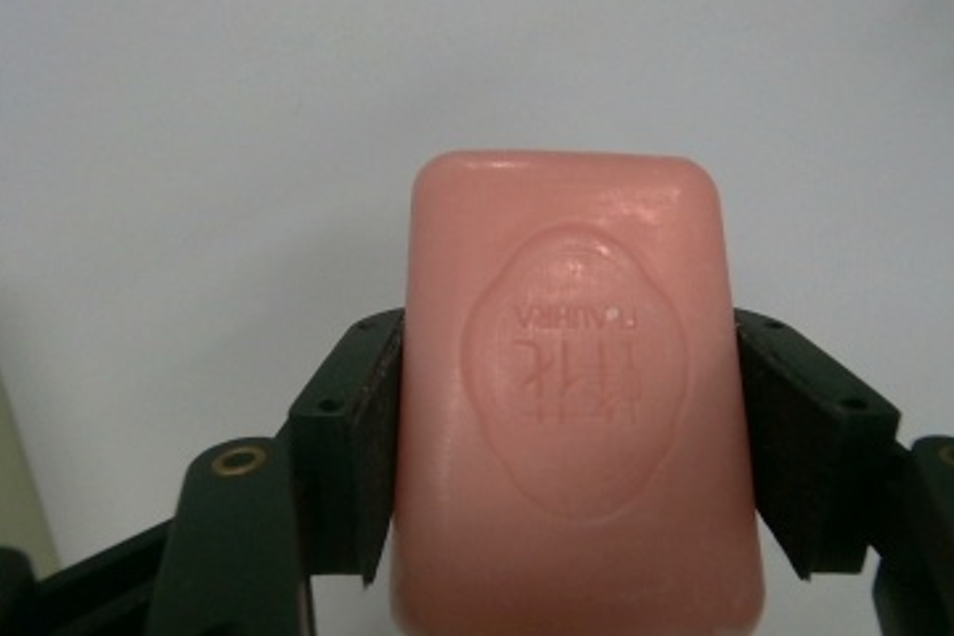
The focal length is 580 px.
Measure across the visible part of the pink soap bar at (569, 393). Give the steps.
True size ≈ 4.9 cm
Edge pixels: (404, 393), (740, 393)
Apparent size = 740 - 404 = 336 px
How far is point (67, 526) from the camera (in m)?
0.144
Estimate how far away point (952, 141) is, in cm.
20.7
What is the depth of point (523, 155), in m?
0.090
